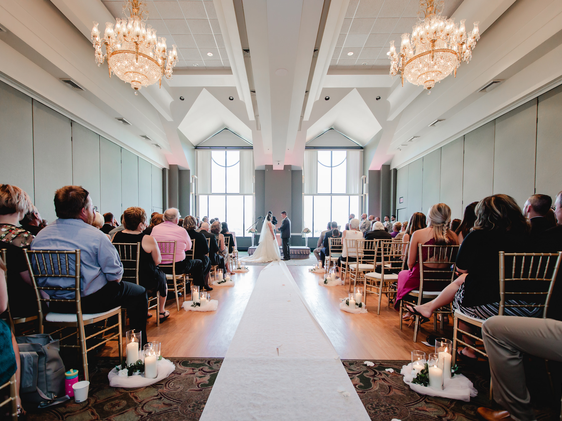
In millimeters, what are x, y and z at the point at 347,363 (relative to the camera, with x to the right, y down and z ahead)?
(525, 1212, 2284)

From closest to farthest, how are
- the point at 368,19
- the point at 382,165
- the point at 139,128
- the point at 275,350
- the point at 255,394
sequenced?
the point at 255,394
the point at 275,350
the point at 368,19
the point at 139,128
the point at 382,165

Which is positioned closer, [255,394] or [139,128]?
[255,394]

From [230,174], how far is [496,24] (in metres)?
10.1

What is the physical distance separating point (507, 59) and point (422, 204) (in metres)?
4.73

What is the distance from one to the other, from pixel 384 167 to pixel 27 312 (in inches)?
448

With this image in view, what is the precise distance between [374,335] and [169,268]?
2.57m

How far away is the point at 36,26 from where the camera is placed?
163 inches

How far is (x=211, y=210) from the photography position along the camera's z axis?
13.0 metres

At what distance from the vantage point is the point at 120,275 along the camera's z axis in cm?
210

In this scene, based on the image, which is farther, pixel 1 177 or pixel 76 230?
pixel 1 177

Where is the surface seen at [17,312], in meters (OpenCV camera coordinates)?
(-1.80, 0.70, 1.95)

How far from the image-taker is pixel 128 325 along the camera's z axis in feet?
10.3

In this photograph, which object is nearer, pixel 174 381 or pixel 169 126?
pixel 174 381

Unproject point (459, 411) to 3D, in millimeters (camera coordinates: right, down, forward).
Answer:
(1071, 1204, 1737)

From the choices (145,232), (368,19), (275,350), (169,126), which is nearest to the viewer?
(275,350)

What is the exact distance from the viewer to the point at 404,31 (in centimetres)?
576

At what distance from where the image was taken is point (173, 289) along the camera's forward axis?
3.90 m

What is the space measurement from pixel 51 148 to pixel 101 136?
1.80 metres

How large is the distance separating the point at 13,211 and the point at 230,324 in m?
2.17

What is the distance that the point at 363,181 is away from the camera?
12209 millimetres

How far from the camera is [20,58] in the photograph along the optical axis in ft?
14.2

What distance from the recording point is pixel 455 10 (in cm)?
513
